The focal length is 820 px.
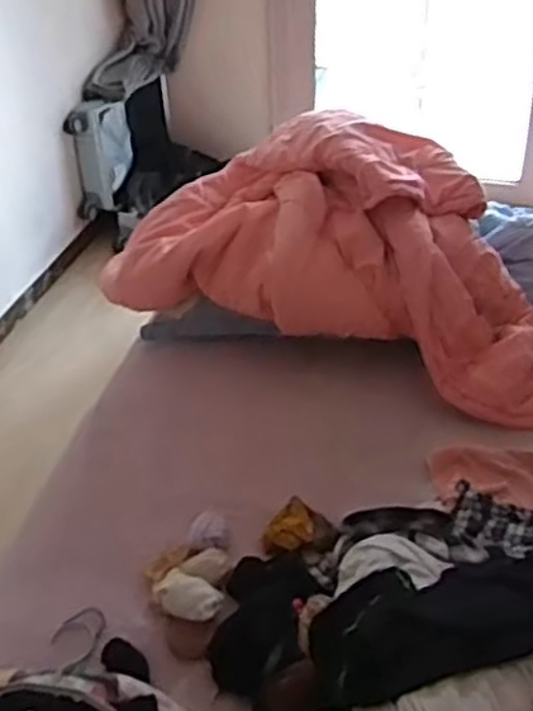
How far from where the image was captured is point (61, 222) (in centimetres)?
279.0

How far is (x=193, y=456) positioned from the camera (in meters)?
1.63

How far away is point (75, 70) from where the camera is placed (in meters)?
2.75

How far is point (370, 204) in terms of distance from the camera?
1592 millimetres

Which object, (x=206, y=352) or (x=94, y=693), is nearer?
(x=94, y=693)

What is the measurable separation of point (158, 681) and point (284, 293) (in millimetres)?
746

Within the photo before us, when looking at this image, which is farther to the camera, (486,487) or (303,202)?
(303,202)

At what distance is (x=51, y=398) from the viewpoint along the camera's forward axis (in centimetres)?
228.8

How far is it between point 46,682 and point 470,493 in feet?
2.24

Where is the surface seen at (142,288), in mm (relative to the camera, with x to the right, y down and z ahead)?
(-256, -144, 1712)

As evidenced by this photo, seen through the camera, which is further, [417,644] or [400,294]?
[400,294]

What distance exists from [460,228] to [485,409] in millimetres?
387

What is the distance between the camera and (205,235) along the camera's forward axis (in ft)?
5.38

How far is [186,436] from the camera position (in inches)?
64.55

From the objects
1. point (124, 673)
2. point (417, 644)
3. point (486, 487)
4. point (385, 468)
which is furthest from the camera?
point (385, 468)

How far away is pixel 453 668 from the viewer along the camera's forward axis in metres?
1.02

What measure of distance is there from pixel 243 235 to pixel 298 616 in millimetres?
745

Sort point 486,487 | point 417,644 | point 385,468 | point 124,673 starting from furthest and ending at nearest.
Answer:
point 385,468
point 486,487
point 124,673
point 417,644

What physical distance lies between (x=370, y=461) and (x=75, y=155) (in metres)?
1.72

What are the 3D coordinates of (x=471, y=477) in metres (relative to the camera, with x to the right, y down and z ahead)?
(0.354, 0.205, 1.427)

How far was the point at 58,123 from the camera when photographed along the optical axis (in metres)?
2.69

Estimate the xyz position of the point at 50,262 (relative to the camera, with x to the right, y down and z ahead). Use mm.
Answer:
(-720, -316, 2757)

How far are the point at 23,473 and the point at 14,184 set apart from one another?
88.4cm
